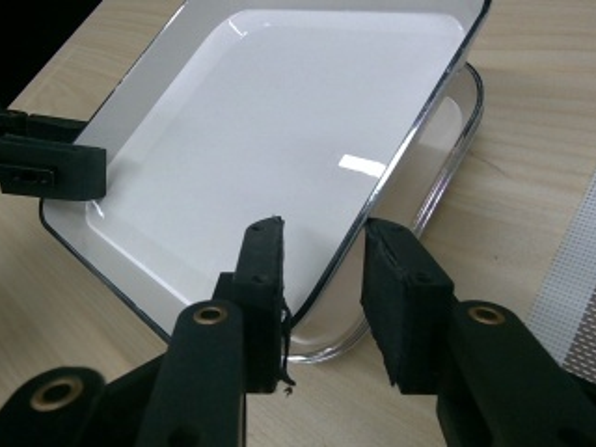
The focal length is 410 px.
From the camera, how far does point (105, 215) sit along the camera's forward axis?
181 millimetres

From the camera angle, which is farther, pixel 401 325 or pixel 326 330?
pixel 326 330

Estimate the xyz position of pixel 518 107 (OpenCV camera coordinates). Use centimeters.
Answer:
(10.1, -5.3, 18.7)

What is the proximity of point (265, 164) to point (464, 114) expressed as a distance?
0.304 ft

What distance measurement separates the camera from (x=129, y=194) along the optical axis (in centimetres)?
17.9

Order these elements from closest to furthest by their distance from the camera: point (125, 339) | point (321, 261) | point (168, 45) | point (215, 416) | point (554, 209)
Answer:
point (215, 416), point (321, 261), point (554, 209), point (168, 45), point (125, 339)

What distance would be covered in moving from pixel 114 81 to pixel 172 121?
208mm

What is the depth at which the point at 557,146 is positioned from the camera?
0.171 m

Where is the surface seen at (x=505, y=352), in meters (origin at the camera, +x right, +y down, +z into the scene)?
(0.031, 0.019, 0.061)

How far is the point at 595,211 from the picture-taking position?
153 mm

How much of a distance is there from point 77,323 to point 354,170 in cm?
19.0

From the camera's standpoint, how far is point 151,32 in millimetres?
363

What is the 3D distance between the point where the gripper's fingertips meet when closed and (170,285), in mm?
66

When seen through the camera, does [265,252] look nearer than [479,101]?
Yes

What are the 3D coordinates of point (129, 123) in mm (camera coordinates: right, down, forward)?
(-79, -47, 187)

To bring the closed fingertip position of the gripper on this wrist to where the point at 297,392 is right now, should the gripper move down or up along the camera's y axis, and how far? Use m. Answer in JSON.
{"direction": "down", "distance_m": 0.060}

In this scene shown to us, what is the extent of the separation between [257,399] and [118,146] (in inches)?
5.16

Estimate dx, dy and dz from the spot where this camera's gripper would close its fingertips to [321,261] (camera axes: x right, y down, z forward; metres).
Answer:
(0.001, 0.003, 0.006)

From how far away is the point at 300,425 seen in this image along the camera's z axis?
158 mm

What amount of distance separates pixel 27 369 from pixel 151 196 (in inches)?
5.73

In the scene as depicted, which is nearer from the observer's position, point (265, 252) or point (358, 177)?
point (265, 252)

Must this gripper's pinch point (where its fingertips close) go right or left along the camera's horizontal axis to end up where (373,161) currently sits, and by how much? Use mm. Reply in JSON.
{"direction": "right", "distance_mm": 19}

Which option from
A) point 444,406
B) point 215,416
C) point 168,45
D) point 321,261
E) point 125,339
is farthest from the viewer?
point 125,339

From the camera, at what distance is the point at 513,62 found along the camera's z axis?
19.9cm

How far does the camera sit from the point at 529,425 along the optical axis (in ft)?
0.156

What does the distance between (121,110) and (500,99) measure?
17.7 centimetres

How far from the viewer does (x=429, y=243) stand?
17.4 centimetres
